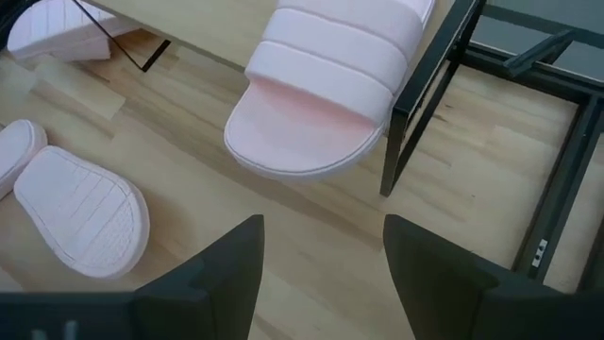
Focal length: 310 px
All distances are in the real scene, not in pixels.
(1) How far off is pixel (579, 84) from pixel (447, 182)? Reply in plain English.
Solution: Roughly 18.3 cm in a straight line.
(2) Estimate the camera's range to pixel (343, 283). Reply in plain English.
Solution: Maybe 32.8 cm.
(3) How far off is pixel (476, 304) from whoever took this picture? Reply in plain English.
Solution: The camera is 6.1 cm from pixel (476, 304).
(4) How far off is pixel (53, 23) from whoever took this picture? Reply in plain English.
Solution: Depth: 44.3 cm.
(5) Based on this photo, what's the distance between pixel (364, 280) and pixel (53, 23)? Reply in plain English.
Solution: That's roughly 55.6 cm.
